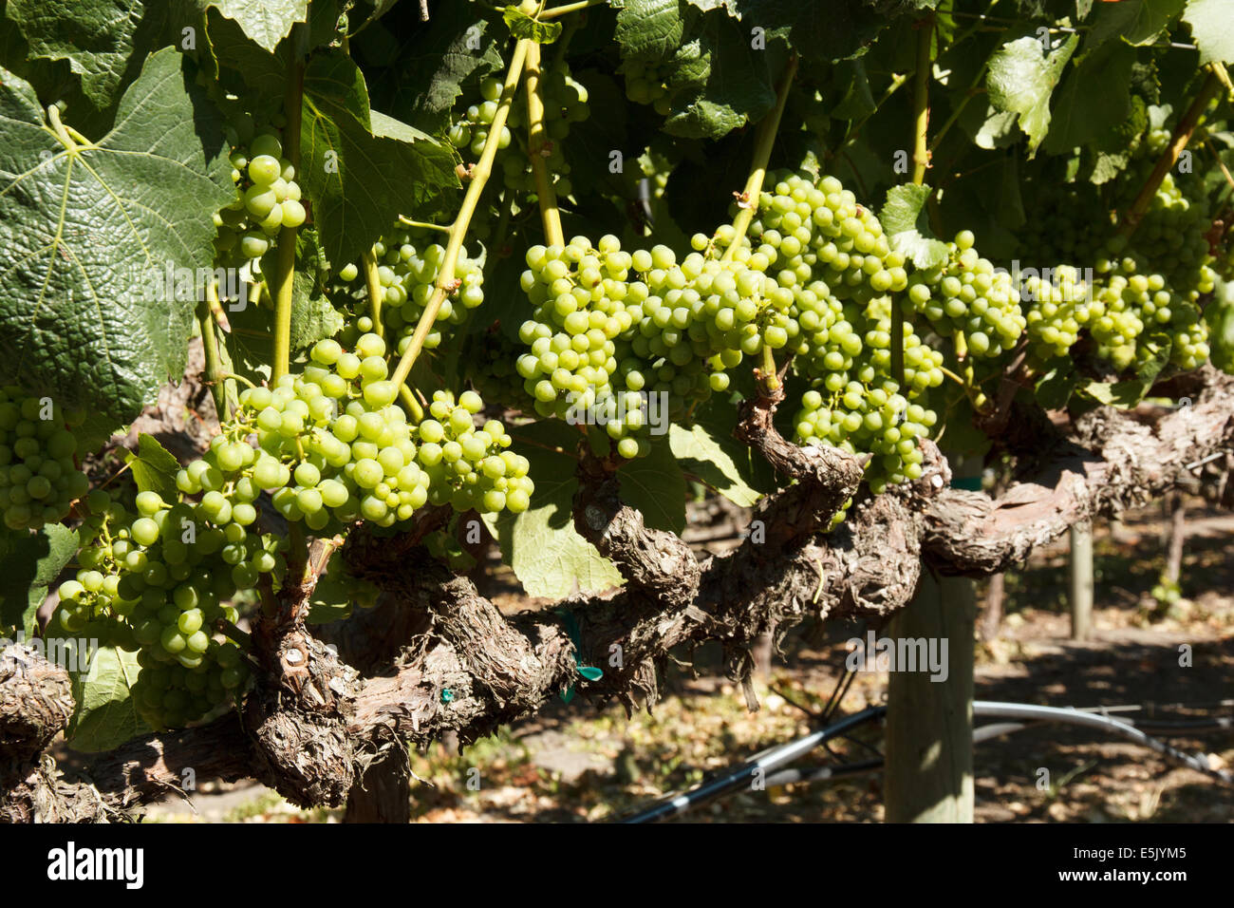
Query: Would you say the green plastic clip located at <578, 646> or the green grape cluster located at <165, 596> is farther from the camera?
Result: the green plastic clip
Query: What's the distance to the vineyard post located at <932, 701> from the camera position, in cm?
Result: 122.2 cm
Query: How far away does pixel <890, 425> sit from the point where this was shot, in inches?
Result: 34.2 in
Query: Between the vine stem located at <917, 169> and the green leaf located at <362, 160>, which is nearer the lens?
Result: the green leaf
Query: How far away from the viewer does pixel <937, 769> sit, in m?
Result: 1.230 m
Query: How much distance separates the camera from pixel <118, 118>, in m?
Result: 0.659 m
